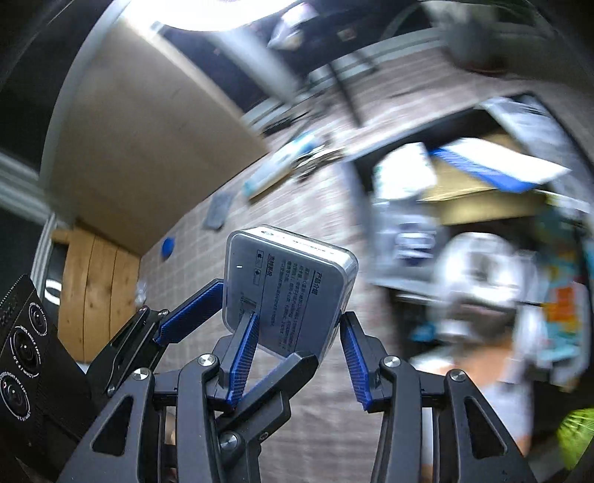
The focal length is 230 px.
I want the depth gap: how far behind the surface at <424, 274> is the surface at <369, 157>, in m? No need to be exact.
0.08

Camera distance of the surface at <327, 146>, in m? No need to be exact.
0.33

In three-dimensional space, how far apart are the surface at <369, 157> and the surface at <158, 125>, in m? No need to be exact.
0.38

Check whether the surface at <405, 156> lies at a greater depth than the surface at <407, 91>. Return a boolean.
false

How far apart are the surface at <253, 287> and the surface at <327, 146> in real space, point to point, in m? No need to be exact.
0.30

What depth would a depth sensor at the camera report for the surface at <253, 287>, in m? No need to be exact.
0.12

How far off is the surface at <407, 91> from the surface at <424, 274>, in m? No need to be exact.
0.32

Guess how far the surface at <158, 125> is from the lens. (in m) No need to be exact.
0.32

